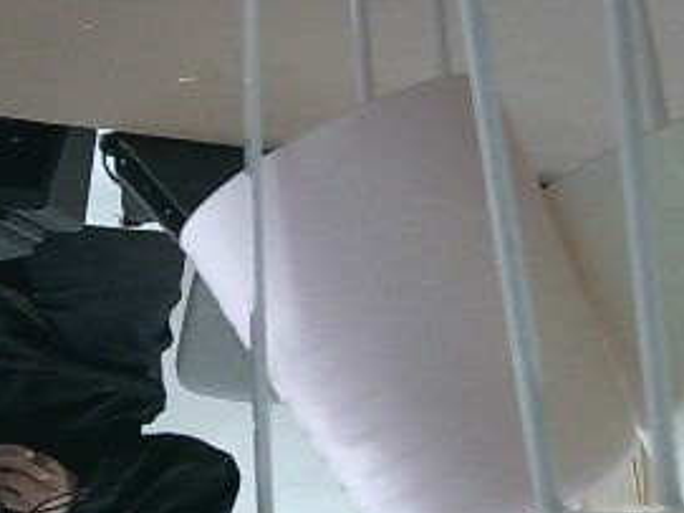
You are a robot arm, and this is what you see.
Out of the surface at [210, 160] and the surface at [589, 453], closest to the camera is the surface at [589, 453].
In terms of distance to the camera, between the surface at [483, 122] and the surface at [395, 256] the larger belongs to the surface at [395, 256].
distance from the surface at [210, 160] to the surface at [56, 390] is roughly 0.93 metres
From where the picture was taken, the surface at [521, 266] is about 0.16 metres away.
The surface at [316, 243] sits 0.22 metres from the camera.
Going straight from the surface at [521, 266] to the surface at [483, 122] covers 0.02 metres.
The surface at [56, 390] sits 1.40 metres from the camera.
